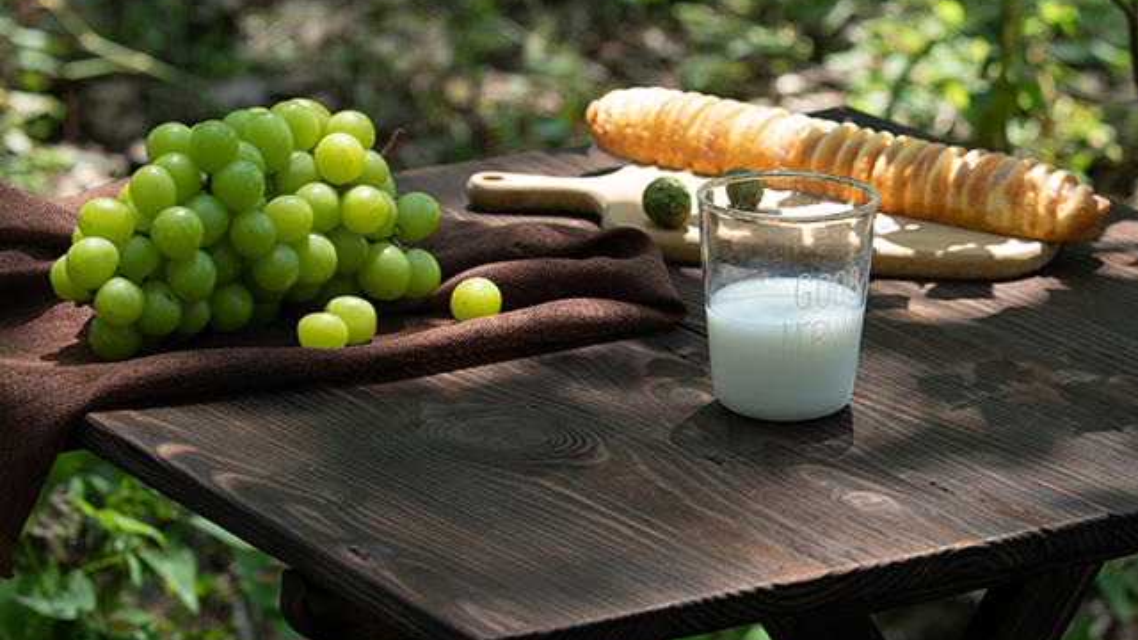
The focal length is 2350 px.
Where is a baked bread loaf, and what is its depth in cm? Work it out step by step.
Pixel: (847, 157)
Endpoints: (587, 111), (1103, 214)
Size in the image = √((1103 - 587)² + (214 - 111)²) = 526 px
Actual size ≈ 28.0 cm
Depth = focal length · actual size / size in the image = 2350 · 28.0 / 526 = 125.1 cm
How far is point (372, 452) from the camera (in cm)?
100.3
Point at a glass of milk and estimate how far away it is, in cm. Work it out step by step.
Pixel: (785, 290)
Endpoints: (781, 418), (788, 173)
Size in the image = √((788 - 781)² + (418 - 173)²) = 245 px
Actual size ≈ 10.9 cm
Depth = focal length · actual size / size in the image = 2350 · 10.9 / 245 = 104.6 cm
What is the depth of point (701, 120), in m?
1.301
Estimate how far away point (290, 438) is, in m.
1.017
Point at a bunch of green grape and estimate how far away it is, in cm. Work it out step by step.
Pixel: (249, 233)
Endpoints: (50, 269), (434, 201)
Size in the image = √((434 - 50)² + (269 - 201)²) = 390 px
Actual size ≈ 18.1 cm
Depth = focal length · actual size / size in the image = 2350 · 18.1 / 390 = 109.1 cm
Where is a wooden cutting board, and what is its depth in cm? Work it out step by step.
Pixel: (687, 249)
Endpoints: (468, 185), (1049, 260)
Size in the image = √((1049 - 468)² + (260 - 185)²) = 586 px
Actual size ≈ 30.5 cm
Depth = focal length · actual size / size in the image = 2350 · 30.5 / 586 = 122.3 cm
